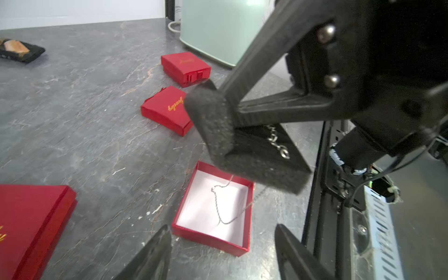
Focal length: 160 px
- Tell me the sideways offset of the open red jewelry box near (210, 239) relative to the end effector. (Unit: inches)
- 0.5 inches to the left to line up with the open red jewelry box near (210, 239).
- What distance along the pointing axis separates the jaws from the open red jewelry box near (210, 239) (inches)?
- Around 1.7 inches forward.
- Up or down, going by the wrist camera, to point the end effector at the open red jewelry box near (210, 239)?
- Down in the wrist-cam view.
